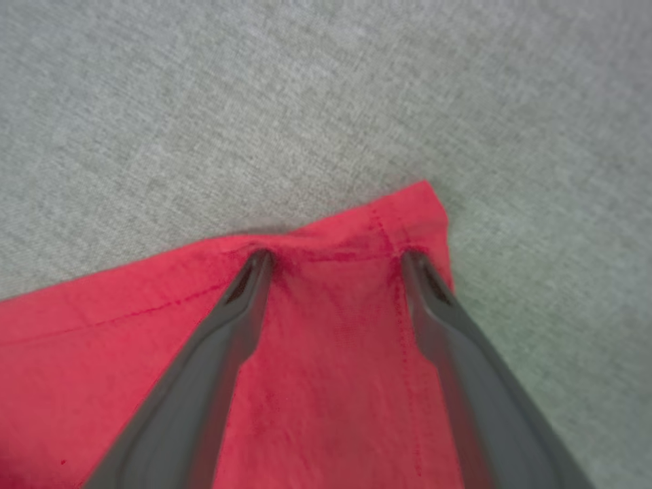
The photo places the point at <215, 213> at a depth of 3.7 in.
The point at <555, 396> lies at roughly 4.0 in from the camera.
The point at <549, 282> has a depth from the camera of 3.7 in.
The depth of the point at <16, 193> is 3.7 in.
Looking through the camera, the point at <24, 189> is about 3.7 in away.
